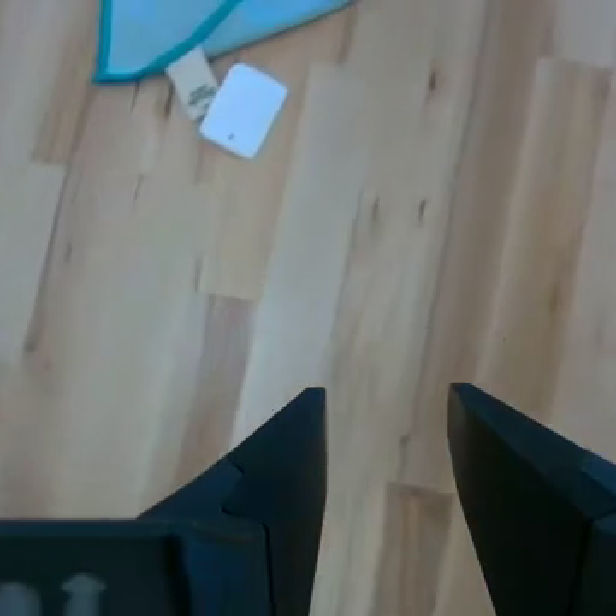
Question: Relative to the light blue towel at pixel <151, 28>, is steering to the left a move away from or toward it? Return JSON.
Answer: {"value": "toward"}

Question: With the gripper at the image centre, which of its sides is more likely to bump the light blue towel at pixel <151, 28>, right or left? Return JSON.
Answer: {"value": "left"}

